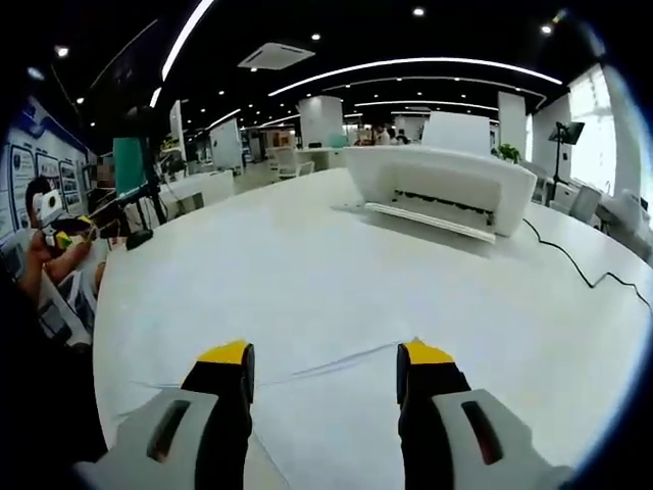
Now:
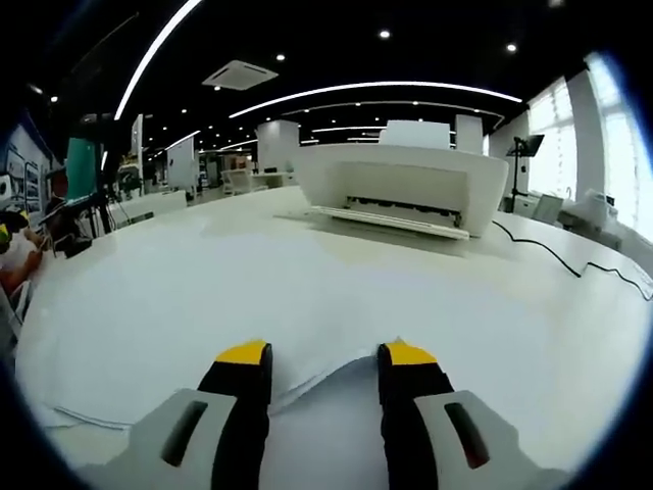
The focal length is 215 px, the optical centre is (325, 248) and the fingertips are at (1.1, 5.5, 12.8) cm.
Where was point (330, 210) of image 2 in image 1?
[380, 207]
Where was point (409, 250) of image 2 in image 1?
[444, 249]
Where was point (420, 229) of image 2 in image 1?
[456, 230]
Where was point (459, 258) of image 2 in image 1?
[487, 260]
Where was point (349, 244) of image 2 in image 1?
[391, 241]
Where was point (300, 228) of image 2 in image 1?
[346, 220]
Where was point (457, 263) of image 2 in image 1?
[483, 264]
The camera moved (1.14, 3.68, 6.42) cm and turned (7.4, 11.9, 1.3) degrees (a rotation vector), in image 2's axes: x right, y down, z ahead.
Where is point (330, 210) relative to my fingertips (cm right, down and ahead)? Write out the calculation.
Same point in image 1: (380, 207)
Lens distortion: small
Without the rotation = (380, 207) rotated by (-7.4, -11.9, -1.3) degrees = (333, 235)
Disparity in y = 235 - 210 = 25 px
Pixels from centre = 235 - 248 = -13 px
Depth = (focal length * move down - pixels from centre * move ahead) / disparity = (215 * 3.68 - (-13) * 6.42) / 25 = (791.2 - (-83.46)) / 25 = 874.66 / 25 = 35.0 cm
Right of the camera = (x - centre x) * depth / focal length = (330 - 325) * 35.0 / 215 = 0.8 cm
Down from the camera = (y - centre y) * depth / focal length = (210 - 248) * 35.0 / 215 = -6.2 cm
Offset = (right, down, depth) - fingertips = (0.8, -6.2, 35.0) - (1.1, 5.5, 12.8) = (-0.3, -11.7, 22.2) cm
If I closed now, would that point be between the fingertips? no
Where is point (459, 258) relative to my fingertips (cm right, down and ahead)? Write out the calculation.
Same point in image 1: (487, 260)
Lens distortion: too large to triangulate
Estimated depth: about 24.6 cm
Right of the camera: about 17.8 cm
Down from the camera: about 1.4 cm
Offset = (right, down, depth) - fingertips = (17.8, 1.4, 24.6) - (1.1, 5.5, 12.8) = (16.7, -4.1, 11.8) cm
If I closed now, would that point be between the fingertips? no
